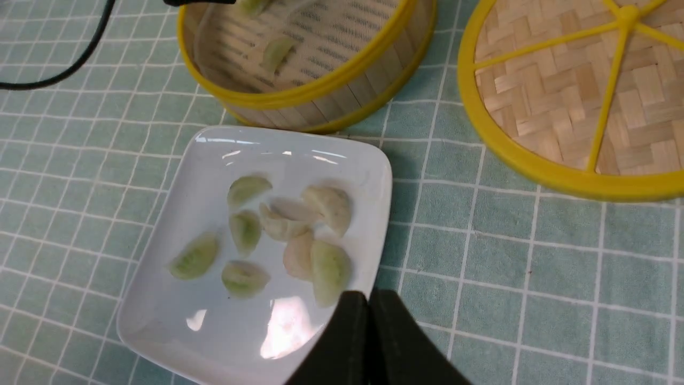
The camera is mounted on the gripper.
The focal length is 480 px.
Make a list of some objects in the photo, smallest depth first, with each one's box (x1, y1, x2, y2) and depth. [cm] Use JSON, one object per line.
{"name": "woven bamboo steamer lid", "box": [458, 0, 684, 201], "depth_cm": 37.2}
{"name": "beige dumpling", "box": [283, 231, 314, 281], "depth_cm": 43.0}
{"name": "beige dumpling", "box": [301, 186, 351, 237], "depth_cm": 43.4}
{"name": "beige dumpling", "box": [259, 203, 309, 242], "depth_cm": 44.8}
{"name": "white square plate", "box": [117, 127, 392, 385], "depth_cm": 45.7}
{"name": "bamboo steamer basket", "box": [178, 0, 437, 134], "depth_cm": 46.6}

